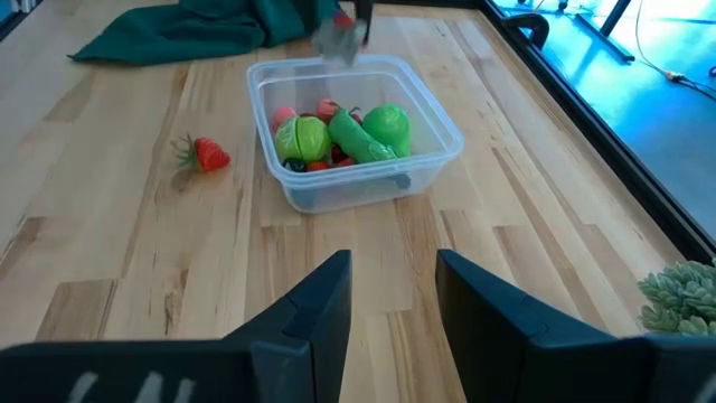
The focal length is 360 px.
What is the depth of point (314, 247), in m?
0.304
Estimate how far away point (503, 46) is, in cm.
59.7
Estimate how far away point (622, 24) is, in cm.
298.6
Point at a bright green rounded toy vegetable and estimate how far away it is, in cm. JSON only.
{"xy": [359, 144], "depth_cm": 34.2}
